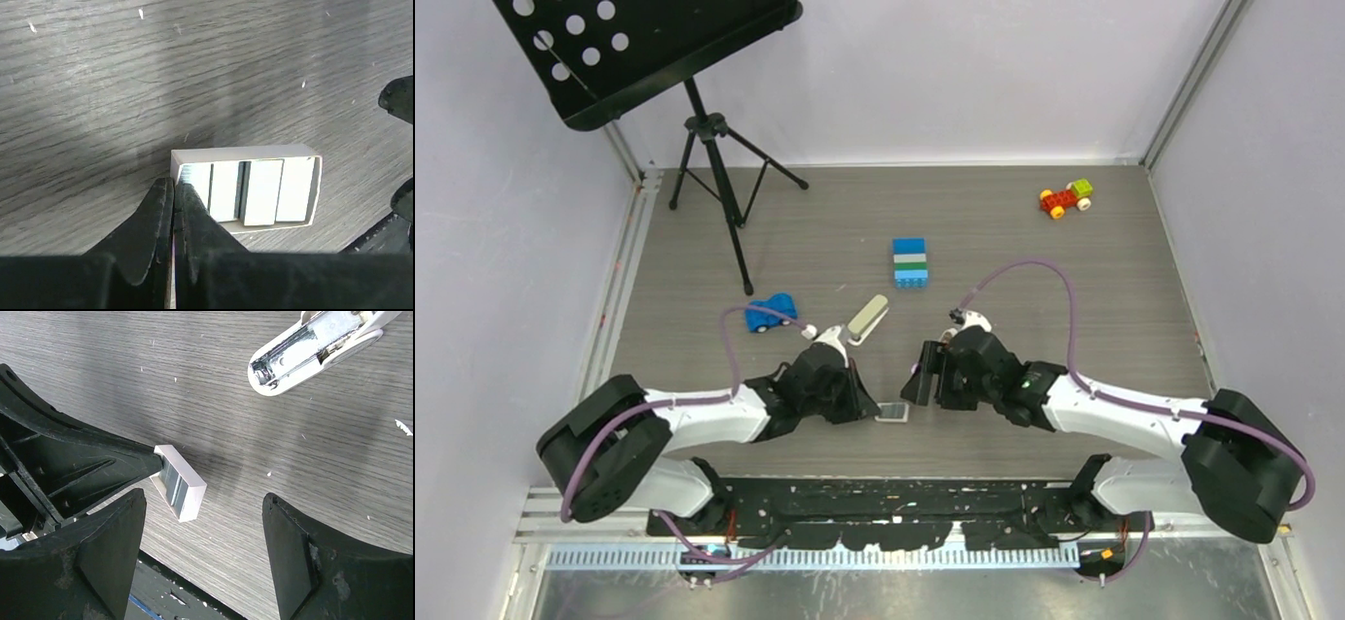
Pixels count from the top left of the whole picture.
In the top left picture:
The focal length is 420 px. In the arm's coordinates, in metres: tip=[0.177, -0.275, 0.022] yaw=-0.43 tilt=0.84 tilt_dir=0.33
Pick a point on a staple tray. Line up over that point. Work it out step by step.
Staple tray: at (252, 153)
Spot straight below the gripper: (155, 180)
Offset right in the picture ≈ 0.027 m
Offset up in the picture ≈ 0.011 m
Picture right, in the arm's axes = (cos(yaw), sin(yaw)) = (cos(-0.43), sin(-0.43)) = (0.909, -0.417)
Picture up, in the arm's axes = (-sin(yaw), cos(yaw)) = (0.417, 0.909)
Move = offset right · picture right + offset up · picture up = 0.027 · (0.909, -0.417) + 0.011 · (0.417, 0.909) = (0.029, -0.001) m
Target = tip + move = (0.177, -0.275) + (0.029, -0.001) = (0.206, -0.276) m
Distance to move = √(0.029² + (-0.001)²) = 0.029 m
Lined up already (within 0.02 m)? 0.029 ≥ 0.02, so no
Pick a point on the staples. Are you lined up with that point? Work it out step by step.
Staples: at (262, 192)
Spot straight below the gripper: (155, 180)
Offset right in the picture ≈ 0.027 m
Offset up in the picture ≈ -0.002 m
Picture right, in the arm's axes = (cos(yaw), sin(yaw)) = (cos(-0.43), sin(-0.43)) = (0.909, -0.417)
Picture up, in the arm's axes = (-sin(yaw), cos(yaw)) = (0.417, 0.909)
Move = offset right · picture right + offset up · picture up = 0.027 · (0.909, -0.417) + (-0.002) · (0.417, 0.909) = (0.024, -0.013) m
Target = tip + move = (0.177, -0.275) + (0.024, -0.013) = (0.201, -0.288) m
Distance to move = √(0.024² + (-0.013)²) = 0.027 m
Lined up (within 0.02 m)? 0.027 ≥ 0.02, so no
